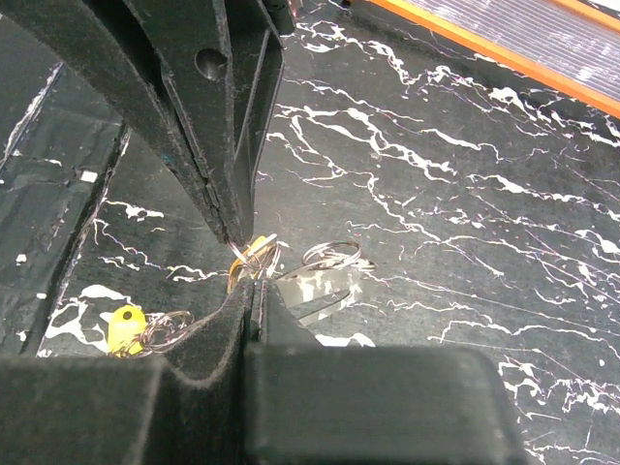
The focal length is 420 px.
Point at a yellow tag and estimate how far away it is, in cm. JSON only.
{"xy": [127, 325], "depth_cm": 26.7}
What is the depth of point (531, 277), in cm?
36.1
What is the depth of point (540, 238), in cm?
38.2
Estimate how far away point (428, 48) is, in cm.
46.7
